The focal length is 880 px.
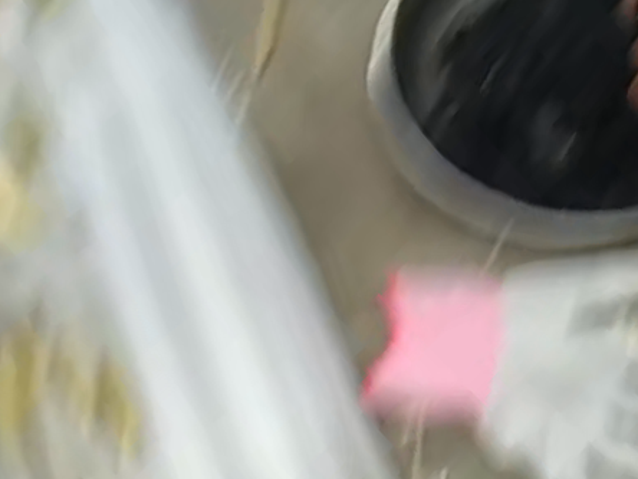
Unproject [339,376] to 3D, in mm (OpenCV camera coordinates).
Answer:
(10, 63, 403)

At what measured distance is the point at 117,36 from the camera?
443mm

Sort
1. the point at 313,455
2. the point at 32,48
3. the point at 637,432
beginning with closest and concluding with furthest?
the point at 313,455
the point at 637,432
the point at 32,48

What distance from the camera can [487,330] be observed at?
0.419 m

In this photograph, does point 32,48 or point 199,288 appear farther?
point 32,48

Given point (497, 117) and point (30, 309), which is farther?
point (497, 117)

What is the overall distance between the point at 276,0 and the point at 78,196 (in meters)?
0.183

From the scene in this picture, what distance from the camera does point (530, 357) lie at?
0.411 metres

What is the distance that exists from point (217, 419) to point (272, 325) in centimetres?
4.6

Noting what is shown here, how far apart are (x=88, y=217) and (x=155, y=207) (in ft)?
0.094

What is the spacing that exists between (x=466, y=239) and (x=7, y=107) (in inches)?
8.68

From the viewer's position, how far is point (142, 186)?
1.327ft

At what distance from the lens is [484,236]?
437 mm

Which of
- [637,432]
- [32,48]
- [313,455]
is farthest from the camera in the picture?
[32,48]

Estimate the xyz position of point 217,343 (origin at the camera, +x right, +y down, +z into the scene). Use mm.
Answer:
(-40, 42, 366)

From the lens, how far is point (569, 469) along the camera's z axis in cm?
38.9

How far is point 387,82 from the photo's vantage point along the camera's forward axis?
46.4cm

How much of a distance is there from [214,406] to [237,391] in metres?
0.010

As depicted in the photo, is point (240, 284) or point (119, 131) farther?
point (119, 131)

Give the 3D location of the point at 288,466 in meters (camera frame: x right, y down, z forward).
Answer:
(-0.011, 0.087, 0.339)

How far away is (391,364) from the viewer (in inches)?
16.65

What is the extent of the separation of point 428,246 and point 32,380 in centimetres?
19.6

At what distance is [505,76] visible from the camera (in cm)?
48.5
